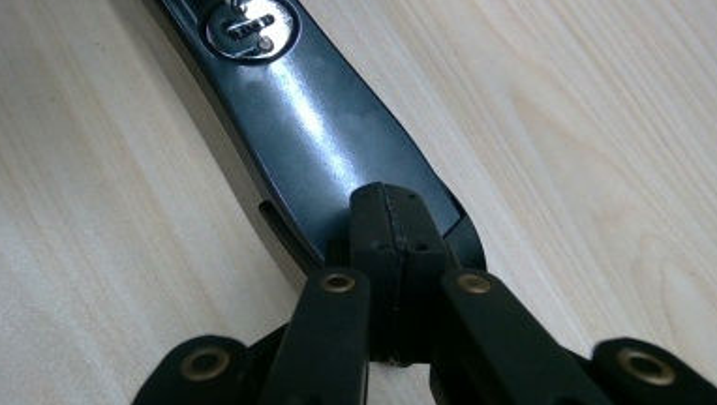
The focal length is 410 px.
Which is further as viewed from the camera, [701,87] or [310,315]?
[701,87]

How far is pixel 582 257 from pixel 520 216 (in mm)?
28

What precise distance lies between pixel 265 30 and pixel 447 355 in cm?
9.9

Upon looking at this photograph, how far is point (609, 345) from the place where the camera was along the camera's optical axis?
61 mm

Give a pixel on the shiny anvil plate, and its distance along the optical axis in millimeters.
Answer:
[250, 29], 115 millimeters

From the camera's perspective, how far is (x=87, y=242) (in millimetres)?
105

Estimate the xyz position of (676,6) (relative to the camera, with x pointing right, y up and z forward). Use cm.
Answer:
(15.8, 9.8, 20.5)

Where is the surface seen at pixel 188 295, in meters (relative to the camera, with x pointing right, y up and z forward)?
(-0.046, -0.025, 0.108)

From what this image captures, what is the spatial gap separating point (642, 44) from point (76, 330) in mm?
245

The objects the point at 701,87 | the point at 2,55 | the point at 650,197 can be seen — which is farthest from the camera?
the point at 701,87

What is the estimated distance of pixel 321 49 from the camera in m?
0.122

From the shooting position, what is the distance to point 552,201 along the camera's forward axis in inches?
5.97

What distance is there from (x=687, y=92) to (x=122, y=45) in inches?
9.20

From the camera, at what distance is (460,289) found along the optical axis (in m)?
0.071

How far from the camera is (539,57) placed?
0.555 ft

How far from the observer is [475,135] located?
0.149 metres

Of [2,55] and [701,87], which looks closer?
[2,55]

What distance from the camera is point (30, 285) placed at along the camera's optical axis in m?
0.099
